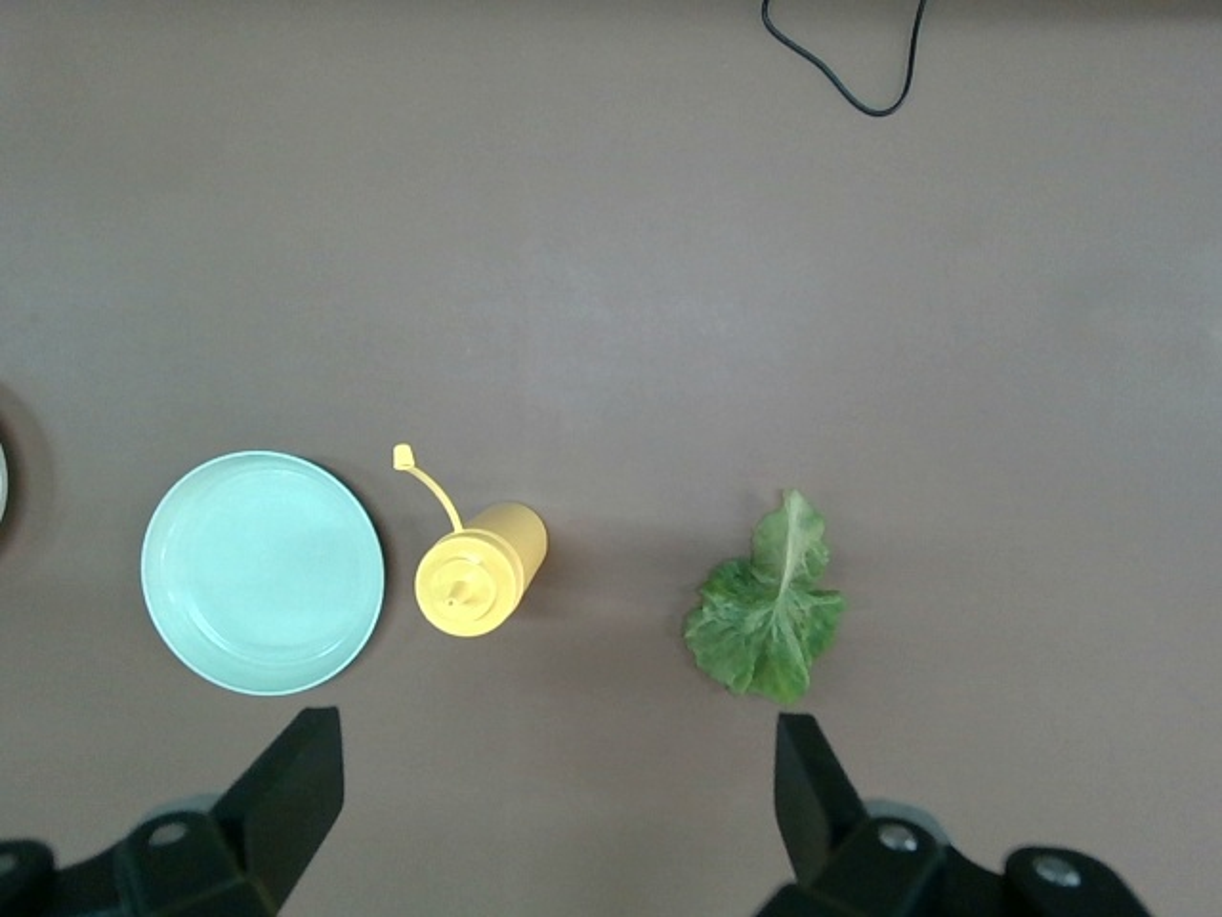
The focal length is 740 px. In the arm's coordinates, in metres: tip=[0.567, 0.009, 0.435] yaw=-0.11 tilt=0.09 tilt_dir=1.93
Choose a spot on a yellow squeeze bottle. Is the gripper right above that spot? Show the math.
Yellow squeeze bottle: pixel (472, 577)
Where the gripper would land: (619, 514)
Gap right in the image ~ -0.083 m
Gap up in the image ~ -0.018 m
Image right, in the arm's axes = (cos(yaw), sin(yaw)) = (cos(-0.11), sin(-0.11)) = (0.994, -0.110)
Image up, in the arm's axes = (-sin(yaw), cos(yaw)) = (0.110, 0.994)
Move = gap right * image right + gap up * image up = -0.083 * (0.994, -0.110) + (-0.018) * (0.110, 0.994) = (-0.084, -0.009) m
Target = tip + move = (0.567, 0.009) + (-0.084, -0.009) = (0.483, 0.000) m
Distance to move = sqrt((-0.084)**2 + (-0.009)**2) = 0.084 m
Lined up (within 0.02 m)? 0.084 >= 0.02, so no
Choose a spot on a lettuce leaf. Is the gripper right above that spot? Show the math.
Lettuce leaf: pixel (760, 621)
Where the gripper would land: (619, 514)
Gap right in the image ~ 0.112 m
Gap up in the image ~ -0.084 m
Image right, in the arm's axes = (cos(yaw), sin(yaw)) = (cos(-0.11), sin(-0.11)) = (0.994, -0.110)
Image up, in the arm's axes = (-sin(yaw), cos(yaw)) = (0.110, 0.994)
Move = gap right * image right + gap up * image up = 0.112 * (0.994, -0.110) + (-0.084) * (0.110, 0.994) = (0.102, -0.096) m
Target = tip + move = (0.567, 0.009) + (0.102, -0.096) = (0.669, -0.087) m
Distance to move = sqrt(0.102**2 + (-0.096)**2) = 0.140 m
Lined up (within 0.02 m)? 0.140 >= 0.02, so no
